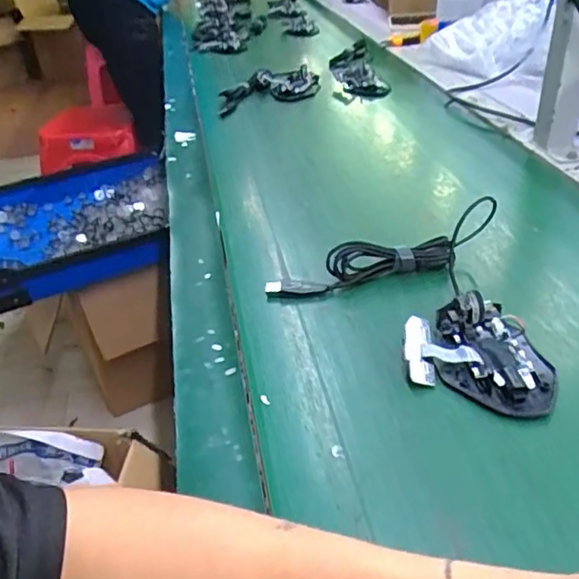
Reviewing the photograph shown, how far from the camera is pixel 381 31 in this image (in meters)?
1.64

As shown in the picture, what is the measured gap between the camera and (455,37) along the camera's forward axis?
3.358 ft

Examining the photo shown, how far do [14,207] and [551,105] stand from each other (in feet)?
3.76

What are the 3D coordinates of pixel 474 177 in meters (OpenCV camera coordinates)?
(0.246, -0.149, 0.776)

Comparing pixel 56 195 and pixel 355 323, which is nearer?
pixel 355 323

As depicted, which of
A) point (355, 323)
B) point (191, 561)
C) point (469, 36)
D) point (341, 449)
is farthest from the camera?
point (469, 36)

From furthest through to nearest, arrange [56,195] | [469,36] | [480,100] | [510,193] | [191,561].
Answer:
[56,195] → [469,36] → [480,100] → [510,193] → [191,561]

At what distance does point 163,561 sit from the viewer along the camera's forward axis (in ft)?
0.81

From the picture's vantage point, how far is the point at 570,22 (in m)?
0.63

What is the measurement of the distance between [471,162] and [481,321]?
1.308ft

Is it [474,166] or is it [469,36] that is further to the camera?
[469,36]

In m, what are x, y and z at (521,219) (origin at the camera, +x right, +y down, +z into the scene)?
(0.309, -0.094, 0.776)

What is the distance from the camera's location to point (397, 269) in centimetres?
51.0

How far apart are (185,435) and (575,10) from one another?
1.937ft

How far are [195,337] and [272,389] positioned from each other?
82 millimetres

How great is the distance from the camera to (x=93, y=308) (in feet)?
3.97

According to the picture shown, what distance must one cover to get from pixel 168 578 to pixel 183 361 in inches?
8.24

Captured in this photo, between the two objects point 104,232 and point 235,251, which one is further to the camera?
point 104,232

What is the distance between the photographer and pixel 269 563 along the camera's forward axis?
0.24m

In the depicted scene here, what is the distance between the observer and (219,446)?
1.225ft

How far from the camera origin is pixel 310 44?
4.240 ft

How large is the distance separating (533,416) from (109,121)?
1.37m

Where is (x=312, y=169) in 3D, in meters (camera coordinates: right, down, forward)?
(0.028, -0.146, 0.709)
